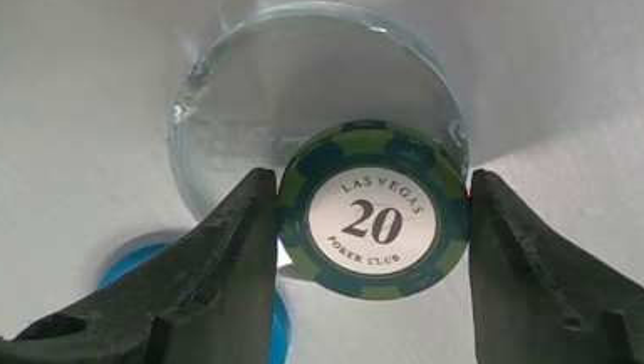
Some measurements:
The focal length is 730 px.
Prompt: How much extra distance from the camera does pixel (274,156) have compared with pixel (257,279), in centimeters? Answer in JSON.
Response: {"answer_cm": 5.5}

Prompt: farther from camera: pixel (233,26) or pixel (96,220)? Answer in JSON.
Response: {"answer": "pixel (96,220)"}

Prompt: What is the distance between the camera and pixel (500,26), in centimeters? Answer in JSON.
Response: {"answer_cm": 14.0}

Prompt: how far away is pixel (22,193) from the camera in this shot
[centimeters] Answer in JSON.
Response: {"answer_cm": 17.6}

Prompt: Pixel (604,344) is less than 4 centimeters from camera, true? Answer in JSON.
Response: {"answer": false}

